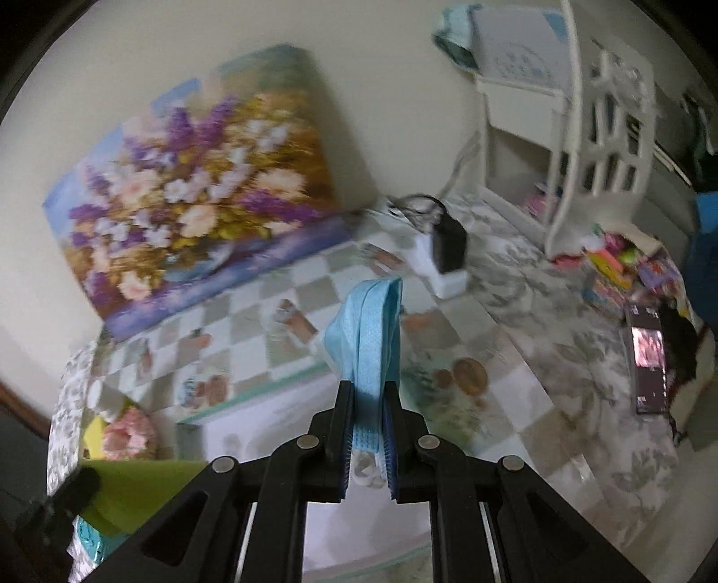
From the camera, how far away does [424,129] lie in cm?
45.8

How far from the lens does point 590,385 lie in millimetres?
253

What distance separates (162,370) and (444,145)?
0.71 meters

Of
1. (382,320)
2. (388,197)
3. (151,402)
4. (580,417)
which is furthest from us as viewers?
(388,197)

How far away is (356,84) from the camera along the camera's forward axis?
36.7 centimetres

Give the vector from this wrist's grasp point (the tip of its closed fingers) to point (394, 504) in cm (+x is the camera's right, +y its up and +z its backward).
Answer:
(2.9, -15.0, -9.7)

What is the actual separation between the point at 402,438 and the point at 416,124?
0.57 metres

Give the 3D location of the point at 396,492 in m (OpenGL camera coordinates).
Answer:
(0.009, -0.049, -0.065)

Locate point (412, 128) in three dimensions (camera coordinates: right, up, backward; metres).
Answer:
(0.097, 0.376, -0.452)

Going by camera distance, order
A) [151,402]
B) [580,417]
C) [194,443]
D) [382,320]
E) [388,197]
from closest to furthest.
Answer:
[382,320] → [580,417] → [194,443] → [151,402] → [388,197]

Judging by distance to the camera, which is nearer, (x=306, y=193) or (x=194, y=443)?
(x=194, y=443)

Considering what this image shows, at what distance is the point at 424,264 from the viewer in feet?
1.35

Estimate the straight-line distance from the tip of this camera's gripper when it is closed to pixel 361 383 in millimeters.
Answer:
21

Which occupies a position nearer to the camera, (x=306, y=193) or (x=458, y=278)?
(x=458, y=278)

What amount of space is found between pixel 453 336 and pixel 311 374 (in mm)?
183

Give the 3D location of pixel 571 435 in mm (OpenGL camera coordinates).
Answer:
(237, -135, -225)

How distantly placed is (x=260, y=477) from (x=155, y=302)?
550 millimetres

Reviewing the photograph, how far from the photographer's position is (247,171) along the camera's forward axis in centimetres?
37.7

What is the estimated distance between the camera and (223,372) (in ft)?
1.19

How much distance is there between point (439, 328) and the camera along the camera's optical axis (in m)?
0.35

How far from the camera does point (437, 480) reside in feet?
0.20

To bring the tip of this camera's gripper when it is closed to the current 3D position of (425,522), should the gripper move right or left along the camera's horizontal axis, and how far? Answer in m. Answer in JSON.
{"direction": "right", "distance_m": 0.059}

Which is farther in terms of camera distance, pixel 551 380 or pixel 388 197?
pixel 388 197

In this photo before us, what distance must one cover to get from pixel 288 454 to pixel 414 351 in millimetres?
279

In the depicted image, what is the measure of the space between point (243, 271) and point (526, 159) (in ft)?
2.43

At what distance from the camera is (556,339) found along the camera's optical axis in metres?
0.30

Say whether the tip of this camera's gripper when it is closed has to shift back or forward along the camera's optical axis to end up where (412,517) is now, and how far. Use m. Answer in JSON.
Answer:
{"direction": "forward", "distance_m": 0.084}
